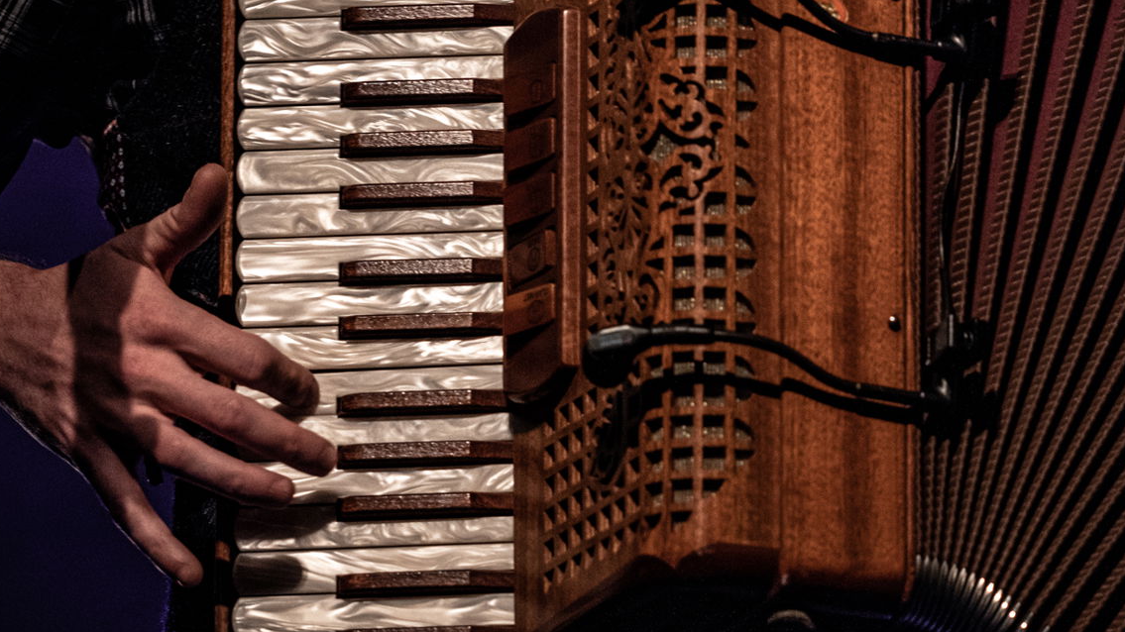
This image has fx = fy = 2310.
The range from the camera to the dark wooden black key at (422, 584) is 38.2 in.
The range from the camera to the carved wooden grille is 36.6 in.
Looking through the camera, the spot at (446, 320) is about 38.8 in away.
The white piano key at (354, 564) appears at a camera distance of 38.5 in.
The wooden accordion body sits 41.9 in from the camera.
